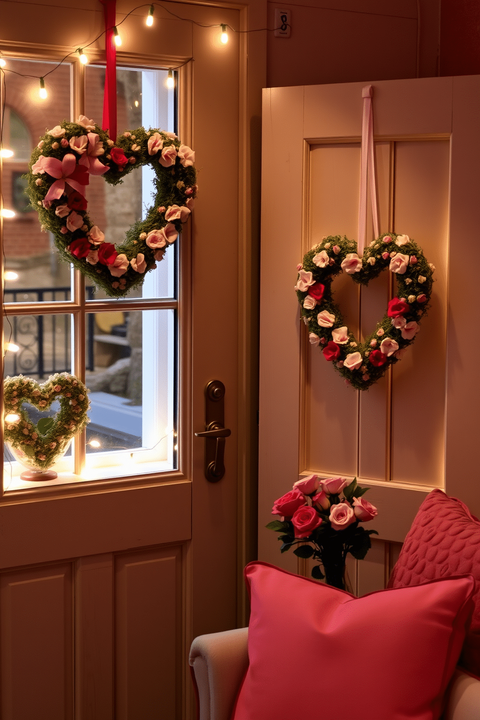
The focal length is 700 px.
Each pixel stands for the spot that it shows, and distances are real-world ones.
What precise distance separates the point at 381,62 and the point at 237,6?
460 mm

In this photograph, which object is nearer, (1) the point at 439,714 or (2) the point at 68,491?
(1) the point at 439,714

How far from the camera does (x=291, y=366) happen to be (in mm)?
2000

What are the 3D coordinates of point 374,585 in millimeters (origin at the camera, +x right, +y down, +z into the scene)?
(383, 642, 1993)

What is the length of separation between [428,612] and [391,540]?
0.71 metres

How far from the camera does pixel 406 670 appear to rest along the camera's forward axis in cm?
125

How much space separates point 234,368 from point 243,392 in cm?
8

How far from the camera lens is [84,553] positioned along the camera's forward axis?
6.33 feet

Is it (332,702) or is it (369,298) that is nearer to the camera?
(332,702)

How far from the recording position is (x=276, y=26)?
78.8 inches

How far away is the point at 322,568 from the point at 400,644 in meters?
0.78

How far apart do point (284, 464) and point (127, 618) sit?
2.08 ft

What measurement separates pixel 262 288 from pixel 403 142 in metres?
0.55

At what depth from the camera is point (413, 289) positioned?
183 centimetres

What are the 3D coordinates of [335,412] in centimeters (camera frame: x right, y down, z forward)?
(27, 15, 200)

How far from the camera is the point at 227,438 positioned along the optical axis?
2096 mm

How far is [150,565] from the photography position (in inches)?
80.2

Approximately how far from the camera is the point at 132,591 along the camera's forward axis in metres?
2.02

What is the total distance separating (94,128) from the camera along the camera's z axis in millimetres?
1753

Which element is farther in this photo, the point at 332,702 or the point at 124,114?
the point at 124,114

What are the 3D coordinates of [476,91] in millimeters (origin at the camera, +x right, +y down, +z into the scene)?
(617, -702, 1825)
